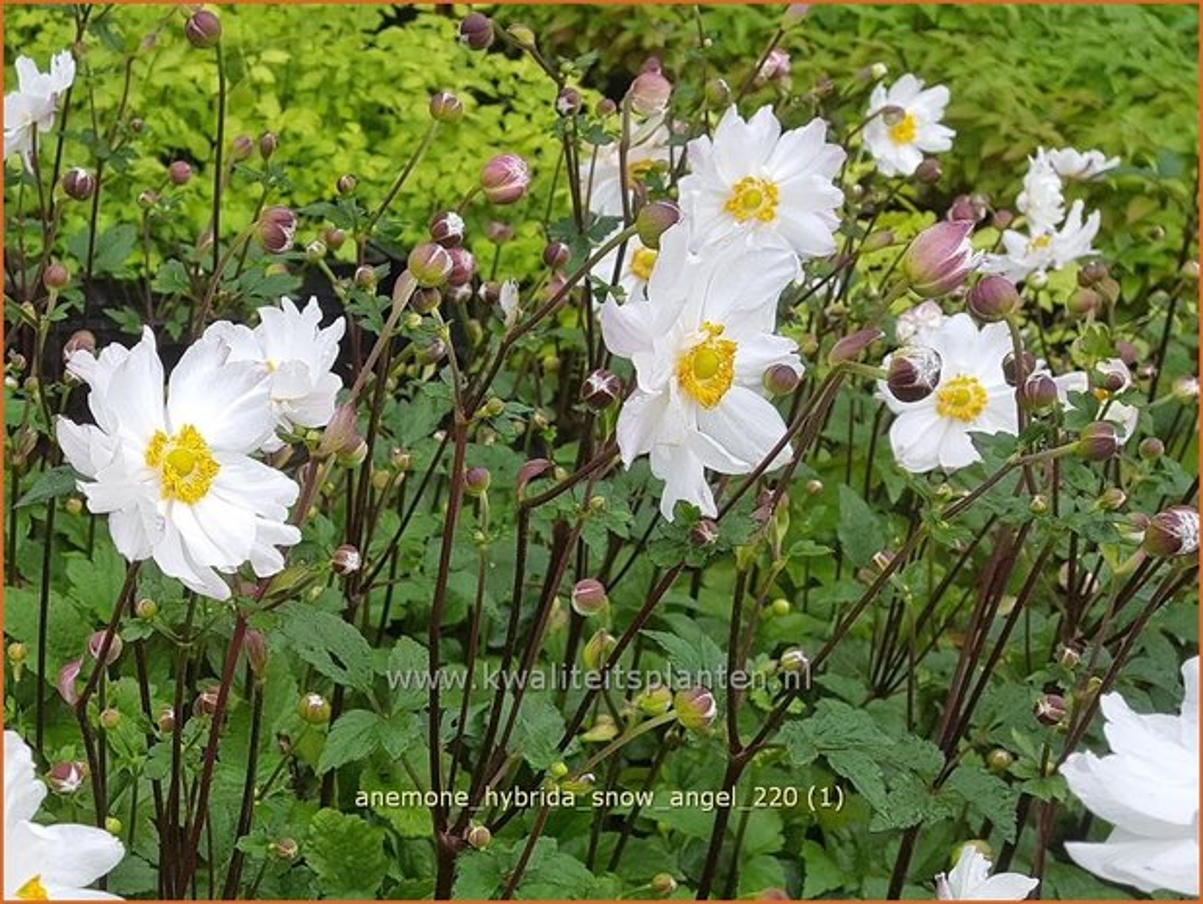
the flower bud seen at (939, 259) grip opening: 0.7 inches
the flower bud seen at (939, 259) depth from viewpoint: 23.6 inches
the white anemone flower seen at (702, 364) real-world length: 2.8 inches
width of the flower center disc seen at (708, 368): 0.6 inches
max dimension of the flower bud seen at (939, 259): 1.0 inches
